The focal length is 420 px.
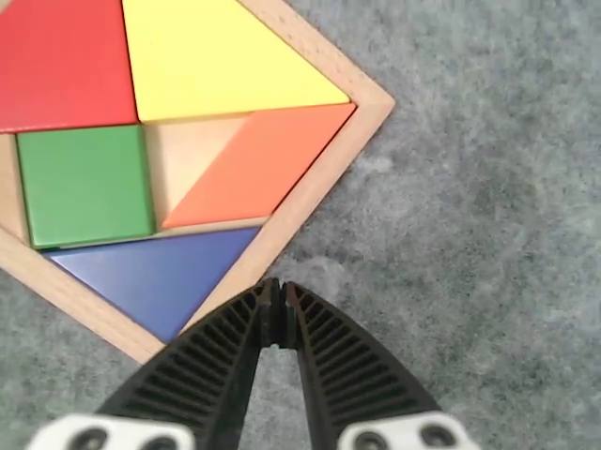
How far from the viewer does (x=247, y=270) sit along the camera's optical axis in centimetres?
14.4

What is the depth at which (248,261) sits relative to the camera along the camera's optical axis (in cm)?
14.4

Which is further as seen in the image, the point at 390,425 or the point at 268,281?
the point at 268,281

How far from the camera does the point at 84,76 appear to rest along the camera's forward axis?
13.4 cm

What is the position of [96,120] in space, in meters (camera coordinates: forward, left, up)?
(0.135, 0.068, 0.033)

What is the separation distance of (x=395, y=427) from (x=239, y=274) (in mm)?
81

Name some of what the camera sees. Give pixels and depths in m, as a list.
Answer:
- dark blue triangle (155, 271): 0.140 m
- green square (84, 184): 0.135 m
- yellow triangle (207, 56): 0.141 m
- square wooden tray (315, 187): 0.148 m
- red triangle (62, 62): 0.133 m
- orange parallelogram (264, 158): 0.145 m

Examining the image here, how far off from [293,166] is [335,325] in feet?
0.197

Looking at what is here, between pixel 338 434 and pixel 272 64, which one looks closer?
pixel 338 434

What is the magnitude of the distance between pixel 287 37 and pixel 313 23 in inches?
0.63

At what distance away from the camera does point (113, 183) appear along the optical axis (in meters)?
0.136

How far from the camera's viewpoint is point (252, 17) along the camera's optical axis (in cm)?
14.3

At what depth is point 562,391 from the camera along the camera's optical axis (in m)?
0.172

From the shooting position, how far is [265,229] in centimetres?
14.5

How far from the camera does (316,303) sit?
0.387 ft

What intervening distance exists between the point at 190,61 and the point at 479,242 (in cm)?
12.4

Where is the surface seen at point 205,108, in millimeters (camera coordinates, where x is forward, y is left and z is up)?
(141, 35, 39)
